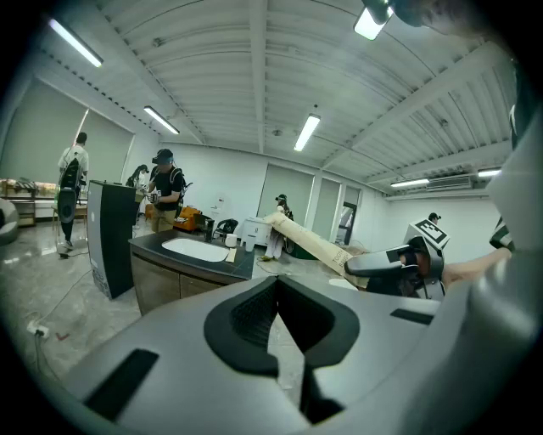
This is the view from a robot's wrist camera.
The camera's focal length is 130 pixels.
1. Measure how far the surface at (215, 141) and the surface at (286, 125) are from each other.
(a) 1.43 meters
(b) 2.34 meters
(b) 2.34 meters
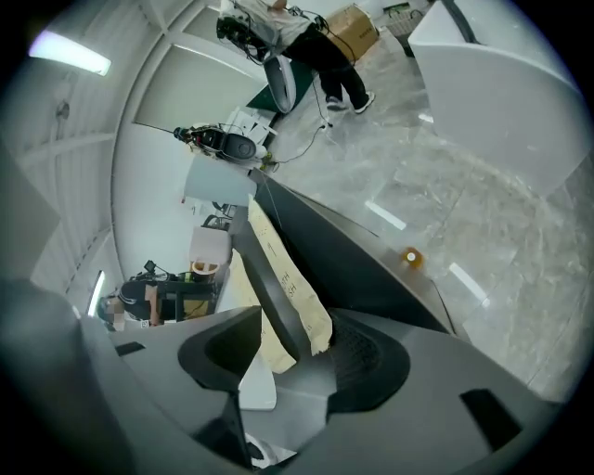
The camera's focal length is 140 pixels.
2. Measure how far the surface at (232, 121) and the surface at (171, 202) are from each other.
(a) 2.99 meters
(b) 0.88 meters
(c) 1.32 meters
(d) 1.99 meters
(d) 1.99 meters
